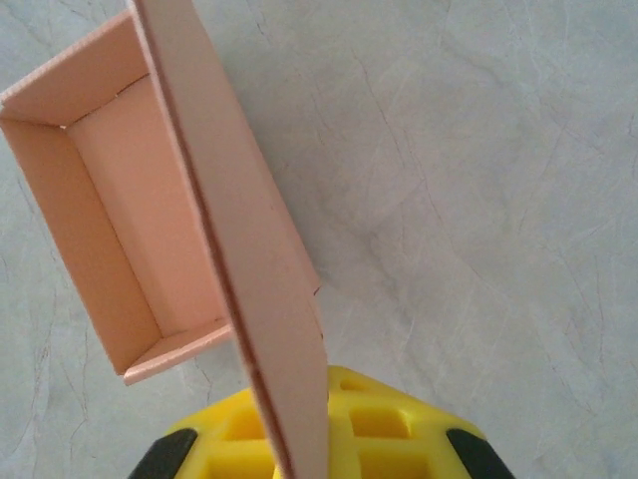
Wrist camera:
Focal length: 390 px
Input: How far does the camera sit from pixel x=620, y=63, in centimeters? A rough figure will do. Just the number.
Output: 20
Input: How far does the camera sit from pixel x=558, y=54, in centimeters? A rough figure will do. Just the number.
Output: 20
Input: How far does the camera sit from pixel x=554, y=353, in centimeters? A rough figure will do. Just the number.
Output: 21
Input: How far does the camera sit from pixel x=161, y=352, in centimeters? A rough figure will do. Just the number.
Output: 19
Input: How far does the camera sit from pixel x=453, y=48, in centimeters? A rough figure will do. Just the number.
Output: 21
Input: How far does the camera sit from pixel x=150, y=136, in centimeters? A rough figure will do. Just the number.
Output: 21
